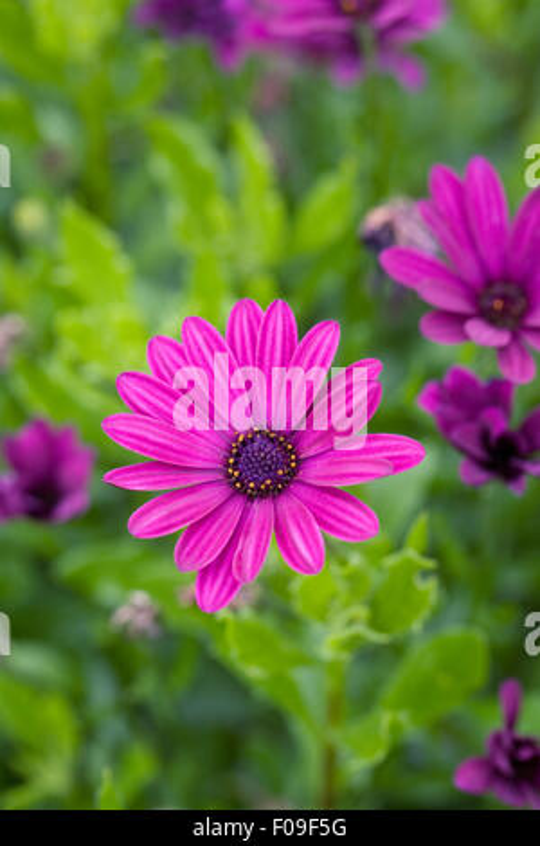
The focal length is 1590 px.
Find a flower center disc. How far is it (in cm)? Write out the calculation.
Pixel: (261, 463)
Endpoints: (227, 476), (294, 450)
Size in the image = √((294 − 227)² + (476 − 450)²) = 72 px
Real size ≈ 1.3 cm
Distance from the camera = focal length × real size ÷ size in the image = 1590 × 1.3 ÷ 72 = 28.7 cm
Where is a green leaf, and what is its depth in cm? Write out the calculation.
Pixel: (258, 198)
Endpoints: (245, 117), (263, 265)
Size in the image = √((263 − 245)² + (265 − 117)²) = 149 px
Real size ≈ 4.1 cm
Distance from the camera = focal length × real size ÷ size in the image = 1590 × 4.1 ÷ 149 = 43.8 cm
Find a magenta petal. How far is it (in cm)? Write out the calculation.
Pixel: (274, 351)
Endpoints: (261, 425), (283, 301)
Size in the image = √((283 − 261)² + (425 − 301)²) = 126 px
Real size ≈ 2.3 cm
Distance from the camera = focal length × real size ÷ size in the image = 1590 × 2.3 ÷ 126 = 29.0 cm
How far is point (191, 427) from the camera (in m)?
0.294
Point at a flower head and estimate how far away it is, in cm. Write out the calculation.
Pixel: (251, 445)
Endpoints: (175, 557), (337, 326)
Size in the image = √((337 − 175)² + (557 − 326)²) = 282 px
Real size ≈ 5.1 cm
Distance from the camera = focal length × real size ÷ size in the image = 1590 × 5.1 ÷ 282 = 28.8 cm
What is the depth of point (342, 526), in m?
0.277
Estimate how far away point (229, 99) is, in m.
0.473
